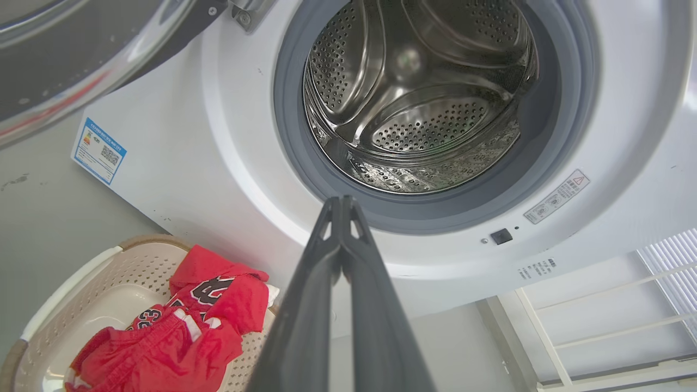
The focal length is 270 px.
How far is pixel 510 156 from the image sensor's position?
14.35 inches

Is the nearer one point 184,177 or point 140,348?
point 140,348

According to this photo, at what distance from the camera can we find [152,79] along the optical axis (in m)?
0.31

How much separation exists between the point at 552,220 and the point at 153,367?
52.2 cm

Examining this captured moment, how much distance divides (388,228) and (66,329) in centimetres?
45.9

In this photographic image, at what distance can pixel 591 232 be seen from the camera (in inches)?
12.70

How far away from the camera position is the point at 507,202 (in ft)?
1.12

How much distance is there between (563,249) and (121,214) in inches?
27.56

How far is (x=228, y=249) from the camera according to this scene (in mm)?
478

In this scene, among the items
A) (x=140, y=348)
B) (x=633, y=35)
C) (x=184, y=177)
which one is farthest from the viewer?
(x=184, y=177)

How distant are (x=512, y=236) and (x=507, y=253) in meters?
0.03

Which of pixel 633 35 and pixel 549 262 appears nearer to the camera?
pixel 633 35

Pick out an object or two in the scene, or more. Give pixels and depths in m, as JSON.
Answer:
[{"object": "red clothes", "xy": [163, 354], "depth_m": 0.310}]

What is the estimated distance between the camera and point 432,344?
1009 millimetres

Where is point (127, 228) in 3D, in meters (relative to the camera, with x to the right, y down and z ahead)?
(-0.388, 0.070, 0.466)

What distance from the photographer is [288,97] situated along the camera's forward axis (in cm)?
31.9

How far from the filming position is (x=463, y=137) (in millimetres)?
710

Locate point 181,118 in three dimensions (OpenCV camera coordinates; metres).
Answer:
(-0.210, -0.091, 0.339)
